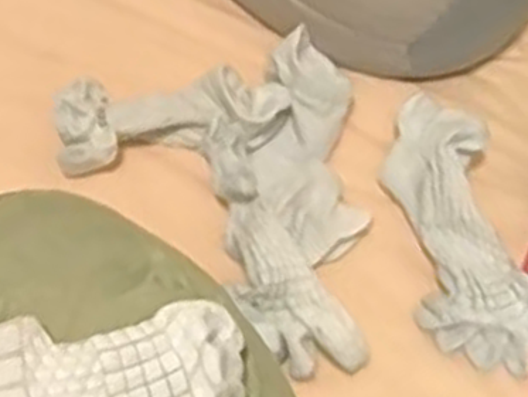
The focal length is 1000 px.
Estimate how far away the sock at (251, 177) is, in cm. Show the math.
Endpoints: (299, 25), (302, 381)
Physical size ≈ 22.2 cm
Size in the image = √((302 - 299)² + (381 - 25)²) = 356 px
Depth = focal length × physical size / size in the image = 1000 × 22.2 / 356 = 62.4 cm
